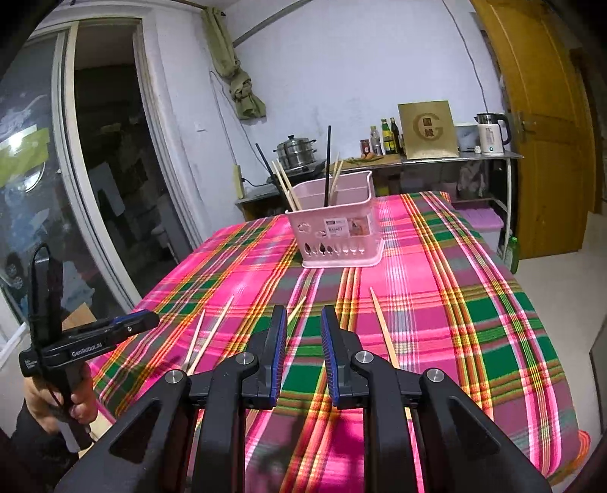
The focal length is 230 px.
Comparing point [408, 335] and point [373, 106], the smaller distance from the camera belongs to point [408, 335].
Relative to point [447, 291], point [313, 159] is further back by 1.180 metres.
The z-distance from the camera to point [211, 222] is 1.348 metres.
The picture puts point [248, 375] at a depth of 0.070 metres.
